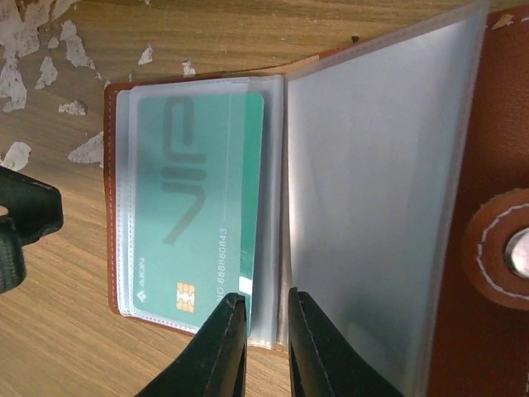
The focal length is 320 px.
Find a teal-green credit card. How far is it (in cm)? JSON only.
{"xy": [197, 145], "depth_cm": 11.8}
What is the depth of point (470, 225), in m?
0.090
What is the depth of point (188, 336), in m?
0.137
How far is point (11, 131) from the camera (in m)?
0.177
